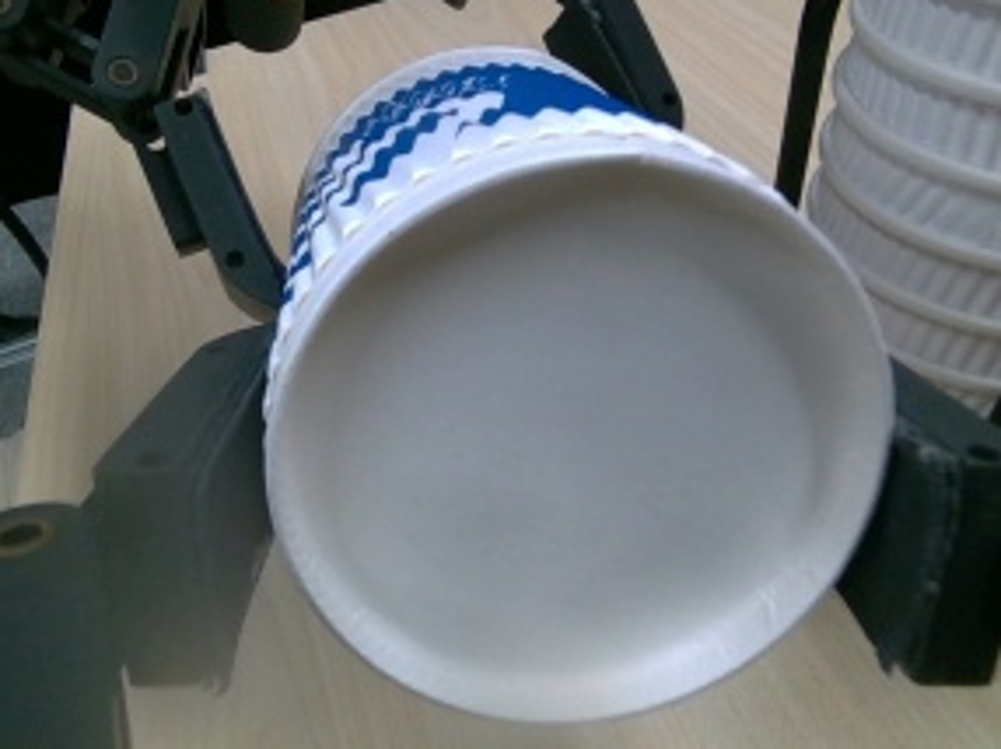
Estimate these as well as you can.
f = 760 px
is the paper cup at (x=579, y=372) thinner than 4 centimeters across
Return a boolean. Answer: False
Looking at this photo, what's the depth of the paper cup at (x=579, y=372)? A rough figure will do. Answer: 7 centimeters
